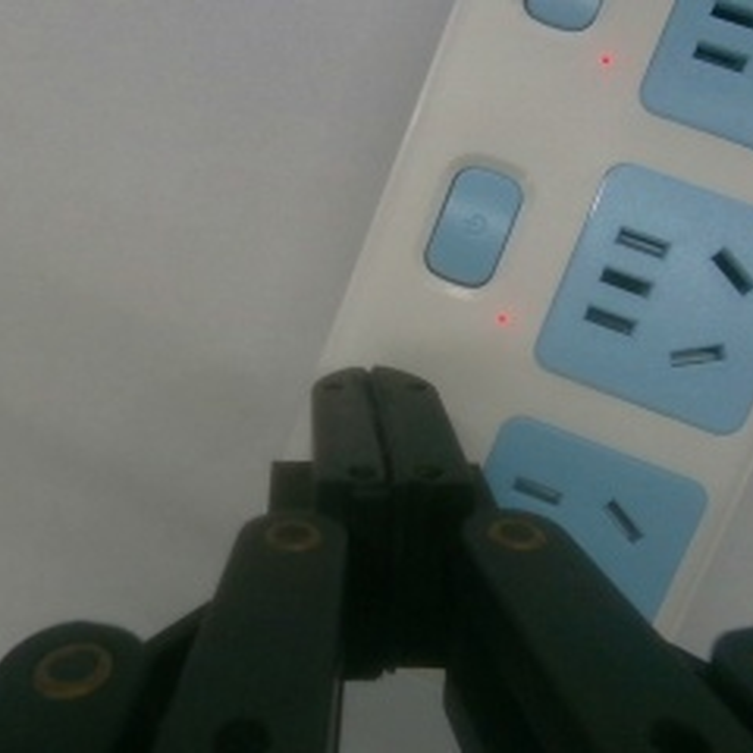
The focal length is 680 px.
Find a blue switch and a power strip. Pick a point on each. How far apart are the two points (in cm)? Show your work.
Blue switch: at (484, 196), depth ≈ 10.8 cm
Power strip: at (657, 139), depth ≈ 10.4 cm
Offset across the image ≈ 2.7 cm
Depth offset = 10.8 - 10.4 = 0.4 cm
Total distance = √(offset across the image² + depth offset²) = √(2.7² + 0.4²) = 2.7 cm
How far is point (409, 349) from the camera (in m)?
0.111
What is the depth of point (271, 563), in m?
0.068
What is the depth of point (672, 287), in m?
0.105
